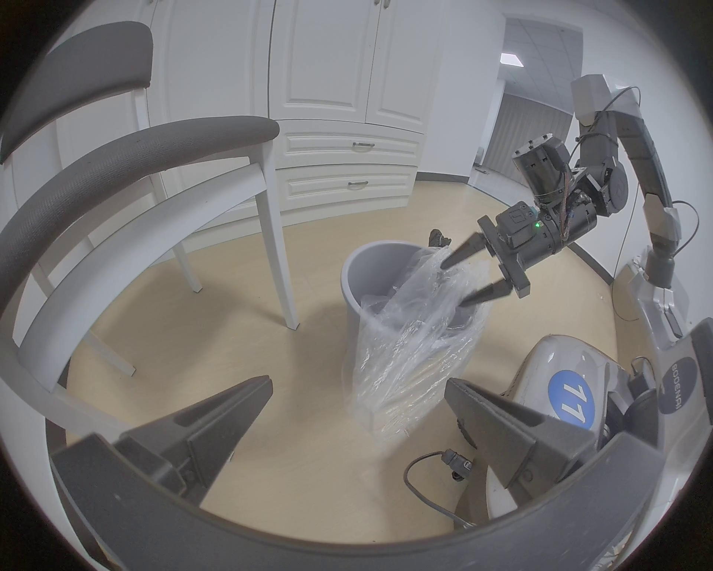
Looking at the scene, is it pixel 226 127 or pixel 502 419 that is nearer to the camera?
pixel 502 419

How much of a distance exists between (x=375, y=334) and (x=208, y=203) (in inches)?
9.04

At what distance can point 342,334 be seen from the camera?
19.13 inches

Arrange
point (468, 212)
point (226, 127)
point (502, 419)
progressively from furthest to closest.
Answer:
point (468, 212) > point (226, 127) > point (502, 419)

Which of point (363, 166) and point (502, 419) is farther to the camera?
point (363, 166)

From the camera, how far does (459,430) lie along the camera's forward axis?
32.7 cm

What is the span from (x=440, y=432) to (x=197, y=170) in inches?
40.30

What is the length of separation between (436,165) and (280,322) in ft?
6.989

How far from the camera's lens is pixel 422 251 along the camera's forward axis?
0.358 m

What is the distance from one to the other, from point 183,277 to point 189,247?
0.542 feet

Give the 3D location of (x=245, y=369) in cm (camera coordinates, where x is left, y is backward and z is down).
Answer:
(25.5, -38.5, 19.0)

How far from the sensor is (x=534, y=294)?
69.0 centimetres

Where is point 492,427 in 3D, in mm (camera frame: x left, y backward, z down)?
(-50, -51, 52)

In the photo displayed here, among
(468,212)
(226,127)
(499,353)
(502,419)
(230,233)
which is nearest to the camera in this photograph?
(502,419)

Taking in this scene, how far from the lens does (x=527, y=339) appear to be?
51.4cm

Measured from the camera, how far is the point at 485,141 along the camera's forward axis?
4154mm

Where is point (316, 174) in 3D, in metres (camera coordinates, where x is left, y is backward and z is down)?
(0.168, -0.738, -0.474)

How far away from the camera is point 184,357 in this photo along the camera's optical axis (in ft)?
1.206

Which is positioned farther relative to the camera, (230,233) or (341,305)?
(230,233)

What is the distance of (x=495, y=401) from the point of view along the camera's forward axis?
2.30 inches

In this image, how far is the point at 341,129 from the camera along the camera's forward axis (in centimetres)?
64.3

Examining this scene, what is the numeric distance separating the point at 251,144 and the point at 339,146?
683 millimetres

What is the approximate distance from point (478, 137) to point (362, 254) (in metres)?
2.668
